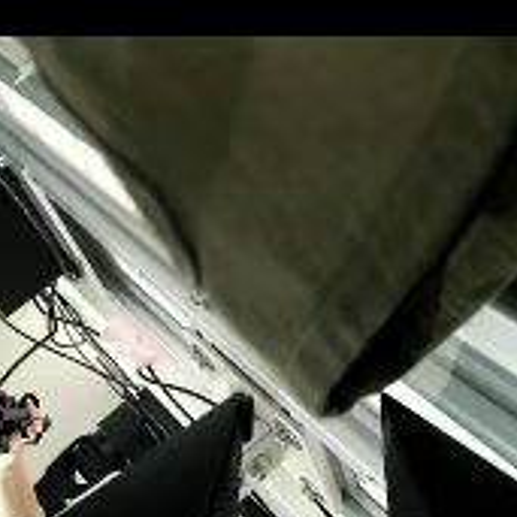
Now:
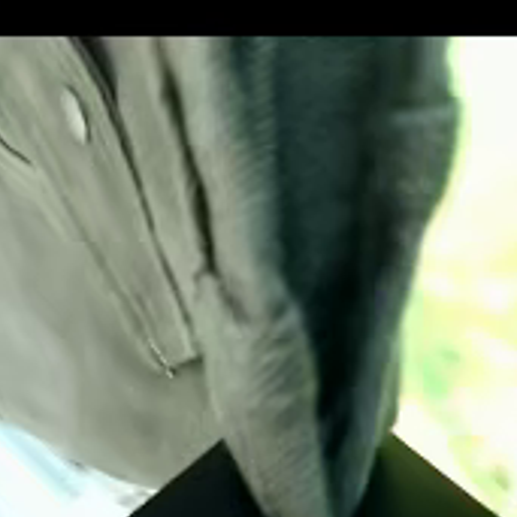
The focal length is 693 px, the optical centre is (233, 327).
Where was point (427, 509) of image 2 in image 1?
on the gripper
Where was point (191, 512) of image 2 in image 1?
on the gripper
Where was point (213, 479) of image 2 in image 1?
on the gripper
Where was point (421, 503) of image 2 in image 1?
on the gripper
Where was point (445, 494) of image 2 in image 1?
on the gripper
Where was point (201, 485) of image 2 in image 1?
on the gripper
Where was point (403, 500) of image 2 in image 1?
on the gripper
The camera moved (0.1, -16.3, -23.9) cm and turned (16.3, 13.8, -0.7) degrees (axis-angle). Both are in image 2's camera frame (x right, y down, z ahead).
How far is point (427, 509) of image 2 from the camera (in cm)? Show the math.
In image 1: it moves with the camera, so can't triangulate
Estimated depth ≈ 10.8 cm
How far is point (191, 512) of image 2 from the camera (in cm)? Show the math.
In image 1: it moves with the camera, so can't triangulate
Estimated depth ≈ 10.7 cm
